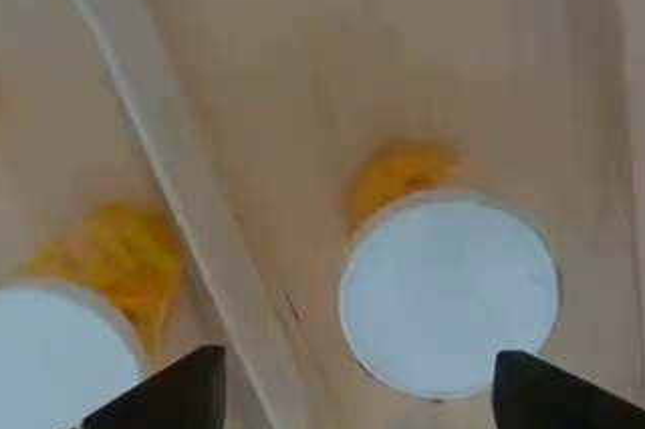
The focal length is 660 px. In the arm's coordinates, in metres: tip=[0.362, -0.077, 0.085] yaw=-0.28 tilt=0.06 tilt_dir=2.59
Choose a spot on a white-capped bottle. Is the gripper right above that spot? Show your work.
White-capped bottle: at (448, 293)
Going straight down, the gripper lands at: (370, 319)
Offset right in the image ≈ 0.016 m
Offset up in the image ≈ 0.007 m
Image right, in the arm's axes = (cos(yaw), sin(yaw)) = (cos(-0.28), sin(-0.28)) = (0.961, -0.276)
Image up, in the arm's axes = (-sin(yaw), cos(yaw)) = (0.276, 0.961)
Move = offset right * image right + offset up * image up = 0.016 * (0.961, -0.276) + 0.007 * (0.276, 0.961) = (0.017, 0.002) m
Target = tip + move = (0.362, -0.077) + (0.017, 0.002) = (0.379, -0.075) m
Length of the move = sqrt(0.017^2 + 0.002^2) = 0.017 m
Lined up (within 0.02 m)? 0.017 < 0.02, so yes
